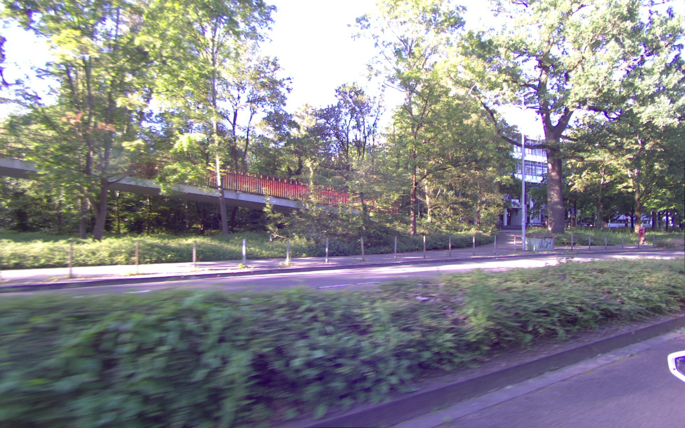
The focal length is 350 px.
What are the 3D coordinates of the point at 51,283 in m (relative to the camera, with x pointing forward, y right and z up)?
(8.73, -7.31, -1.60)

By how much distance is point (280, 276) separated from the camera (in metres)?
10.1

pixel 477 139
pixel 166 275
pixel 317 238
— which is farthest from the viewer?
pixel 477 139

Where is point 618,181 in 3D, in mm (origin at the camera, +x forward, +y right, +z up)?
(39039, 30321, 3813)

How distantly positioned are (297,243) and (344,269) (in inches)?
205

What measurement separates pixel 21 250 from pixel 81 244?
1.59 metres

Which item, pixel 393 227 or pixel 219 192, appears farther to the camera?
pixel 393 227

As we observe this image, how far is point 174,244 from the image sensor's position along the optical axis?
1365cm

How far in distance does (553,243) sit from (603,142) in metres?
8.18

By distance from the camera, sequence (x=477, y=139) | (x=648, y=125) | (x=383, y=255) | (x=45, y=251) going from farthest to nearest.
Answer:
(x=648, y=125) → (x=477, y=139) → (x=383, y=255) → (x=45, y=251)

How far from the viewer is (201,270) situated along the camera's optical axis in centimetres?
1063

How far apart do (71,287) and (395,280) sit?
26.0 feet

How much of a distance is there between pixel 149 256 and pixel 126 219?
1720 centimetres

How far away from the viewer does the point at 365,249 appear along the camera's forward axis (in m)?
16.8

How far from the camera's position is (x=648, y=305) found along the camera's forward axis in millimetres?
5414

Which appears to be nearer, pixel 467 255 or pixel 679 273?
pixel 679 273

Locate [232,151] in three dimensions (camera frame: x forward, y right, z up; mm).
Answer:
(24888, -8016, 4441)

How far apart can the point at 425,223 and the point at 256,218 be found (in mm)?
14577

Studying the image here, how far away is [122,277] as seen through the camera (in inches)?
372

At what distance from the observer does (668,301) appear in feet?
18.0

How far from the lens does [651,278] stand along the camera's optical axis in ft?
19.3

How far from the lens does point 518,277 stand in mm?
5099

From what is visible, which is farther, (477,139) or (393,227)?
(393,227)
